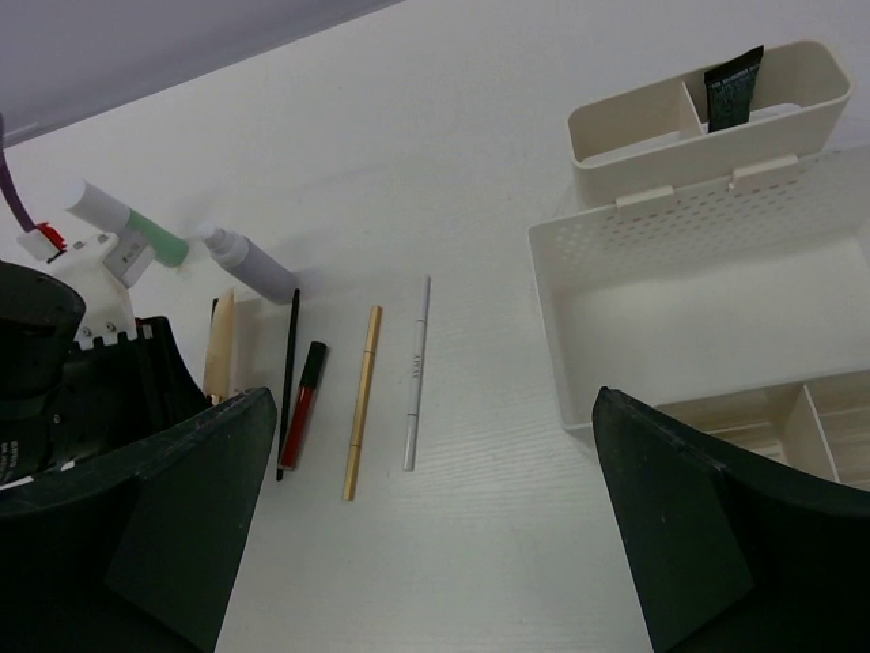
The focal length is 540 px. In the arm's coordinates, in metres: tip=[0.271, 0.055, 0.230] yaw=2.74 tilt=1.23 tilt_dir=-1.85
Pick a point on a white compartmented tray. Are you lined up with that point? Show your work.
White compartmented tray: pixel (680, 286)
Spot straight below the gripper: (548, 472)
Error right in the picture ≈ 0.099 m
Error up in the picture ≈ 0.120 m
Picture right, in the arm's axes = (cos(yaw), sin(yaw)) = (cos(2.74), sin(2.74)) = (-0.920, 0.391)
Picture up, in the arm's axes = (-sin(yaw), cos(yaw)) = (-0.391, -0.920)
Move = error right × picture right + error up × picture up = 0.099 × (-0.920, 0.391) + 0.120 × (-0.391, -0.920) = (-0.138, -0.072) m
New position = tip + move = (0.271, 0.055) + (-0.138, -0.072) = (0.133, -0.017) m
Distance to move = √((-0.138)² + (-0.072)²) = 0.156 m
Lined up (within 0.02 m)? 0.156 ≥ 0.02, so no
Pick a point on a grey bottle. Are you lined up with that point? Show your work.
Grey bottle: pixel (252, 265)
Spot straight below the gripper: (548, 472)
Error right in the picture ≈ -0.211 m
Error up in the picture ≈ 0.158 m
Picture right, in the arm's axes = (cos(yaw), sin(yaw)) = (cos(2.74), sin(2.74)) = (-0.920, 0.391)
Picture up, in the arm's axes = (-sin(yaw), cos(yaw)) = (-0.391, -0.920)
Move = error right × picture right + error up × picture up = -0.211 × (-0.920, 0.391) + 0.158 × (-0.391, -0.920) = (0.132, -0.228) m
New position = tip + move = (0.271, 0.055) + (0.132, -0.228) = (0.403, -0.173) m
Distance to move = √(0.132² + (-0.228)²) = 0.263 m
Lined up (within 0.02 m)? 0.263 ≥ 0.02, so no
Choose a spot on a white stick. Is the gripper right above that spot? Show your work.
White stick: pixel (418, 374)
Spot straight below the gripper: (548, 472)
Error right in the picture ≈ -0.092 m
Error up in the picture ≈ 0.074 m
Picture right, in the arm's axes = (cos(yaw), sin(yaw)) = (cos(2.74), sin(2.74)) = (-0.920, 0.391)
Picture up, in the arm's axes = (-sin(yaw), cos(yaw)) = (-0.391, -0.920)
Move = error right × picture right + error up × picture up = -0.092 × (-0.920, 0.391) + 0.074 × (-0.391, -0.920) = (0.056, -0.104) m
New position = tip + move = (0.271, 0.055) + (0.056, -0.104) = (0.327, -0.049) m
Distance to move = √(0.056² + (-0.104)²) = 0.118 m
Lined up (within 0.02 m)? 0.118 ≥ 0.02, so no
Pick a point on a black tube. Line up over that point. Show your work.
Black tube: pixel (734, 93)
Spot straight below the gripper: (548, 472)
Error right in the picture ≈ 0.124 m
Error up in the picture ≈ 0.171 m
Picture right, in the arm's axes = (cos(yaw), sin(yaw)) = (cos(2.74), sin(2.74)) = (-0.920, 0.391)
Picture up, in the arm's axes = (-sin(yaw), cos(yaw)) = (-0.391, -0.920)
Move = error right × picture right + error up × picture up = 0.124 × (-0.920, 0.391) + 0.171 × (-0.391, -0.920) = (-0.181, -0.109) m
New position = tip + move = (0.271, 0.055) + (-0.181, -0.109) = (0.090, -0.054) m
Distance to move = √((-0.181)² + (-0.109)²) = 0.211 m
Lined up already (within 0.02 m)? 0.211 ≥ 0.02, so no
